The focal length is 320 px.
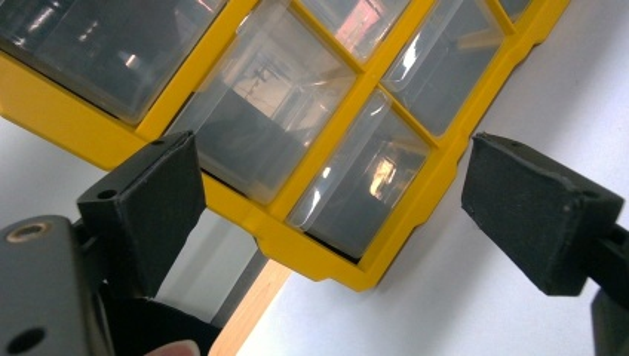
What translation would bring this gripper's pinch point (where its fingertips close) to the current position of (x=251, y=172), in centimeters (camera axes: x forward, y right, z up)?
(10.4, -4.6, -0.1)

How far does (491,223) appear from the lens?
0.09m

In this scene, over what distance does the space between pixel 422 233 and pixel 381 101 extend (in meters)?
0.11

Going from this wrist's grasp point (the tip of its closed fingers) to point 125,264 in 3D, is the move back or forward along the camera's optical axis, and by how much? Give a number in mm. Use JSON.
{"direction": "back", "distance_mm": 38}

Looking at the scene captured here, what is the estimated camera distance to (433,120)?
0.866ft

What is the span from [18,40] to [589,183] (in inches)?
9.01

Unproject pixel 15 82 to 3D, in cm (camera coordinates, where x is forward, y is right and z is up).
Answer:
(14.6, -13.6, 4.4)

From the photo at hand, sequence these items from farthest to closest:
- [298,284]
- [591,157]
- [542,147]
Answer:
[298,284]
[542,147]
[591,157]

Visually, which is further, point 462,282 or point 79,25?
point 462,282

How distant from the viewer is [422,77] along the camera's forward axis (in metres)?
0.25

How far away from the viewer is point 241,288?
169.7cm

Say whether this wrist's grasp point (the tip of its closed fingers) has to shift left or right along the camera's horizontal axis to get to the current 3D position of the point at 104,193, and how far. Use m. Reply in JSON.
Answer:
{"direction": "left", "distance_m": 0.049}

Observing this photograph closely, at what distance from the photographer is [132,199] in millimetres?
69

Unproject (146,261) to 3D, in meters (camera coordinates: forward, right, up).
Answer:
(0.073, -0.038, -0.019)

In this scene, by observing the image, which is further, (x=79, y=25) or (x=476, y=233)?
(x=476, y=233)

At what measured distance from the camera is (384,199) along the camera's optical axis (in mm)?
261

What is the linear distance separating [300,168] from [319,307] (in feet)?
0.52

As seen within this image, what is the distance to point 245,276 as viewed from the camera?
1.74 m

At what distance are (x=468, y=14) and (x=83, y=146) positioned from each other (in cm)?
28.5

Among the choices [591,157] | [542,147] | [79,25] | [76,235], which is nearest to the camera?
[76,235]

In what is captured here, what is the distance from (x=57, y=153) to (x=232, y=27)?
1.45 metres

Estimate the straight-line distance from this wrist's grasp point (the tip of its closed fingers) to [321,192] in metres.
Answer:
0.12

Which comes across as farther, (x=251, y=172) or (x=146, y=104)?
(x=251, y=172)

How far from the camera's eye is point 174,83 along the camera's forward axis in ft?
0.59

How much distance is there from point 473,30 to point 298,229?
217mm

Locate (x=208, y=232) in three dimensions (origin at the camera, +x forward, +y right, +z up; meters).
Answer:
(1.665, -0.549, -0.281)

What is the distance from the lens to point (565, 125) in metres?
0.22
